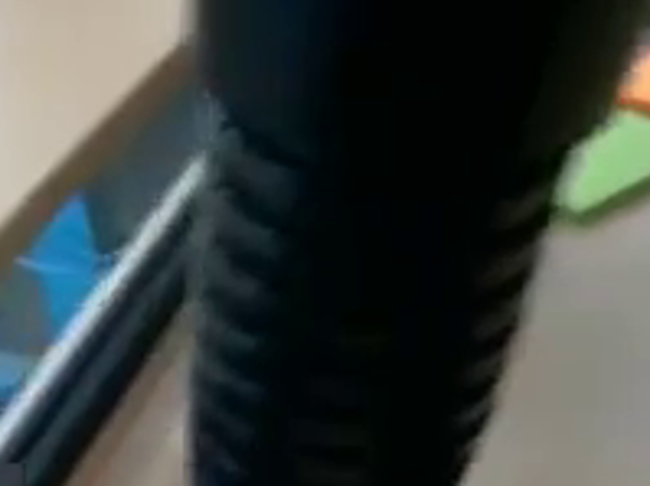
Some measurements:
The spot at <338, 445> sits 6.8cm from the camera.
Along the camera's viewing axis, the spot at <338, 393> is 6.6cm out.
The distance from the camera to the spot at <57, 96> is 67.4cm.
